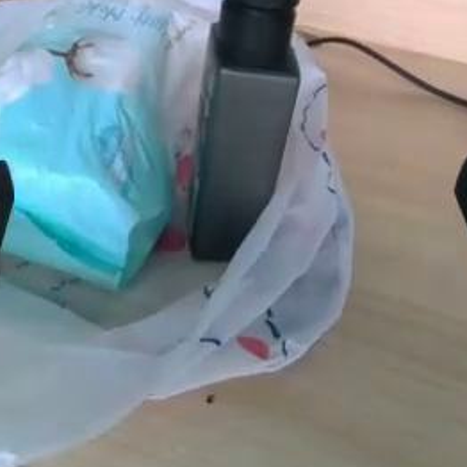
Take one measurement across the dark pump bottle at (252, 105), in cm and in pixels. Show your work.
Actual size ~ 3.6 cm
Endpoints: (203, 99), (293, 111)
Size in the image = sqrt((293 - 203)**2 + (111 - 99)**2) = 91 px
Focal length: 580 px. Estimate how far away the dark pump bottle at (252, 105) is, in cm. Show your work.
Depth = focal length * actual size / size in the image = 580 * 3.6 / 91 = 22.9 cm
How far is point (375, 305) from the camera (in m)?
0.28
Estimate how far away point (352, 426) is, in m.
0.23
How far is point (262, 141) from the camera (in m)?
0.23
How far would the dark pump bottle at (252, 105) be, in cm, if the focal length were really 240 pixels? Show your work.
Depth = focal length * actual size / size in the image = 240 * 3.6 / 91 = 9.5 cm
